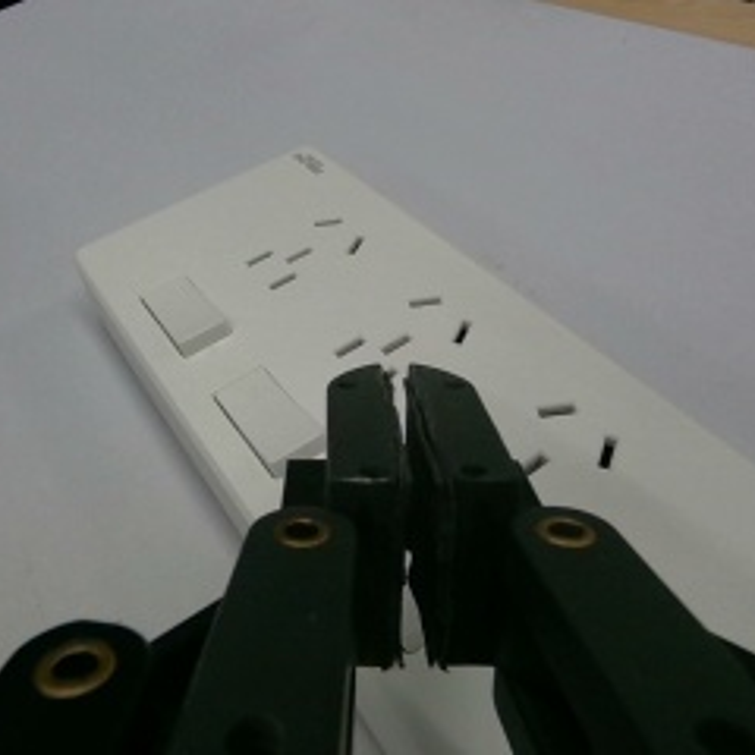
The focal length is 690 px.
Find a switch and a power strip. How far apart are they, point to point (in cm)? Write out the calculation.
Switch: at (278, 429), depth ≈ 14.7 cm
Power strip: at (278, 284), depth ≈ 17.9 cm
Gap in the image plane ≈ 3.6 cm
Depth gap = 17.9 - 14.7 = 3.2 cm
Total distance = √(gap in the image plane² + depth gap²) = √(3.6² + 3.2²) = 4.8 cm
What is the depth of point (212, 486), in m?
0.161
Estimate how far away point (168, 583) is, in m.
0.154
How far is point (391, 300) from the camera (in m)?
0.170
